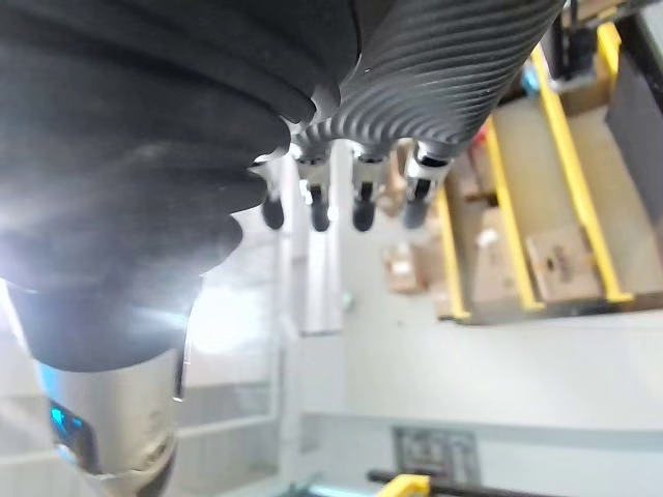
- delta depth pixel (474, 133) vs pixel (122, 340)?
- About 2.6 cm.
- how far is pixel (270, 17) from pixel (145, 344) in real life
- Approximately 6.5 cm.
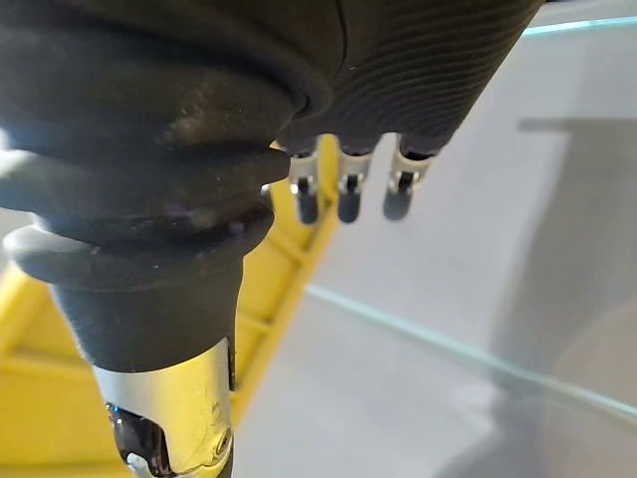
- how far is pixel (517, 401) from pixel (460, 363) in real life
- Approximately 13.9 cm.
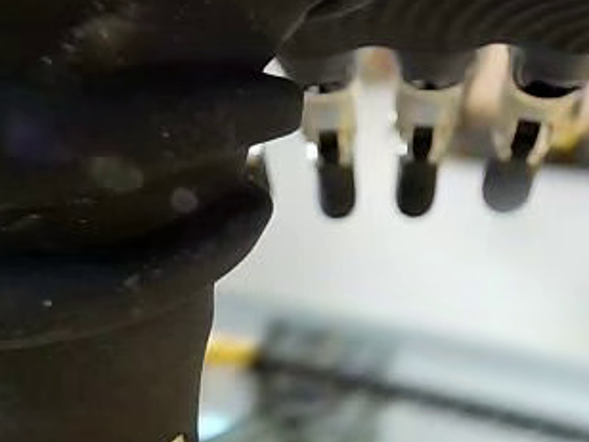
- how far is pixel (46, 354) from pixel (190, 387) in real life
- Approximately 2.0 cm.
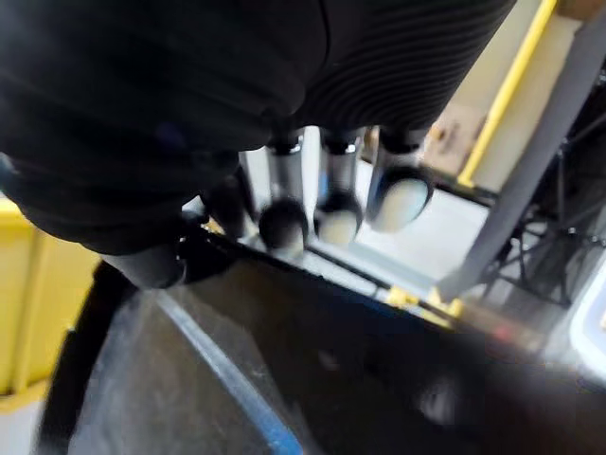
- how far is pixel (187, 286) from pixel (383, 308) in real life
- Approximately 7.5 cm.
